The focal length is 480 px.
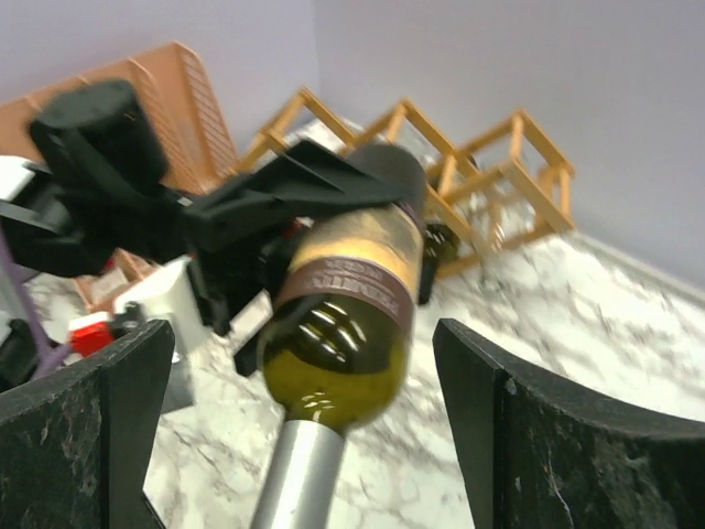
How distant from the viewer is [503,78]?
76.4 cm

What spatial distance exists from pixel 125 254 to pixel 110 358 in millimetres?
658

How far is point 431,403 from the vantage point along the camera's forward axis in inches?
24.12

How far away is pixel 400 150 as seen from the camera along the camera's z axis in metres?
0.340

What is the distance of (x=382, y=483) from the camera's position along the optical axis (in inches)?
21.57

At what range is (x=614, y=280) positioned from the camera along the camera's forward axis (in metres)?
0.742

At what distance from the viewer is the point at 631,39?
608 millimetres

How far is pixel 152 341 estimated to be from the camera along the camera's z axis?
12.8cm

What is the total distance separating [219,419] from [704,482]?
0.618 m

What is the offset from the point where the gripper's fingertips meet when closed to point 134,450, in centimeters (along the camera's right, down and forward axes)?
(-3.9, 2.7, -3.3)

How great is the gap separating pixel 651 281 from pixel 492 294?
238 mm

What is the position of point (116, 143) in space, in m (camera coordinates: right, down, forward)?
(-0.138, -0.071, 0.270)

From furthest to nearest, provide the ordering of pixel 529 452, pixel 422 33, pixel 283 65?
pixel 283 65, pixel 422 33, pixel 529 452

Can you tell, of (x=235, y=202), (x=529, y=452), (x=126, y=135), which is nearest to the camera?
(x=529, y=452)

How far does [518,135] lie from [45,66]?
68.6 cm

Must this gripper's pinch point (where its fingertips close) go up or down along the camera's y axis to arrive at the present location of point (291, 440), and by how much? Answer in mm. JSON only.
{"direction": "down", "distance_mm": 50}

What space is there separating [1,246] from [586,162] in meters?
0.749

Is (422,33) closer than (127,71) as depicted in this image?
No

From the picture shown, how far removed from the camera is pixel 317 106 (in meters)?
0.705

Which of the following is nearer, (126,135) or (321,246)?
(321,246)

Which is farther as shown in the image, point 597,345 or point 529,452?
point 597,345

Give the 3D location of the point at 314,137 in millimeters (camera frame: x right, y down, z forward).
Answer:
(-85, -278, 1044)

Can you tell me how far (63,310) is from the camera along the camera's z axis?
28.17 inches

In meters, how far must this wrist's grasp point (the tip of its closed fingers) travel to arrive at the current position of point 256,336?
0.161

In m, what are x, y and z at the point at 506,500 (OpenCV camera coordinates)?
(0.030, 0.047, 0.095)

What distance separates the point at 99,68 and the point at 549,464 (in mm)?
871

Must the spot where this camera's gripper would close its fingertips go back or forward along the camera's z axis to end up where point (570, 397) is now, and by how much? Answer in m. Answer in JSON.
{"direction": "back", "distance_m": 0.061}
